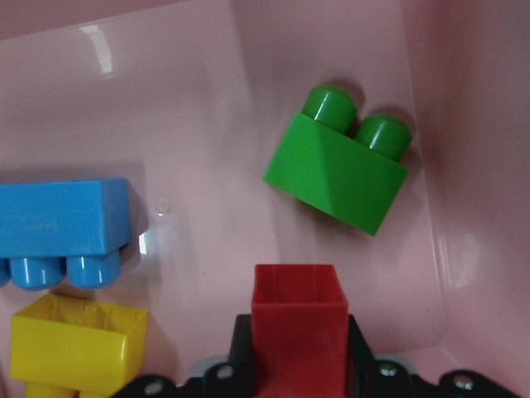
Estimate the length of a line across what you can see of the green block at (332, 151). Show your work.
Actual size ≈ 6.1 cm
Edges: (287, 129), (400, 185)
Size in pixels = √((400 − 287)² + (185 − 129)²) = 126 px
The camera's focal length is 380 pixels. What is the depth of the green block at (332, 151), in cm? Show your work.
Distance = focal length × actual size / size in pixels = 380 × 6.1 / 126 = 18.4 cm
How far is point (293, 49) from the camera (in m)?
0.213
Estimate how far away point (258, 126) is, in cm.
21.7
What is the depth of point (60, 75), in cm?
21.8
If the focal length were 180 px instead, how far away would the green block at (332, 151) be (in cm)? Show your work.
Distance = focal length × actual size / size in pixels = 180 × 6.1 / 126 = 8.7 cm
